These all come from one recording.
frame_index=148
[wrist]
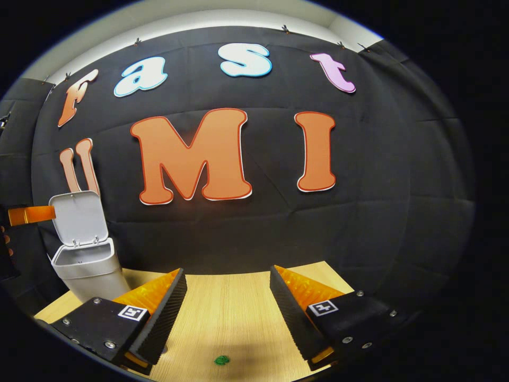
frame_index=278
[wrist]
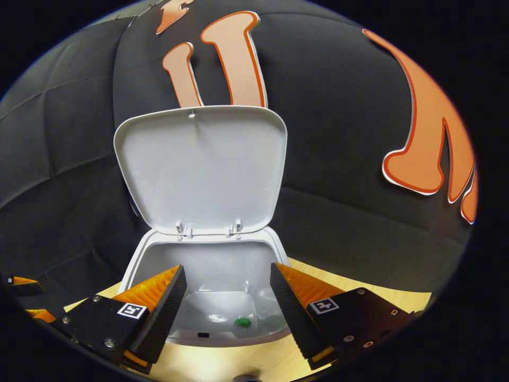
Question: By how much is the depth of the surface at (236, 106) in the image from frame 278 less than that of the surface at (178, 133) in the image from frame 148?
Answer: 0.344 m.

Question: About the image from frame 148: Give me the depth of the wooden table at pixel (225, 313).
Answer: 0.444 m.

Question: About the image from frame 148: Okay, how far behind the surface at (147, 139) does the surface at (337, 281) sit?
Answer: 0.108 m.

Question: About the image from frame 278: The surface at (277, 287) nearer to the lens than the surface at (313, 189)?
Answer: Yes.

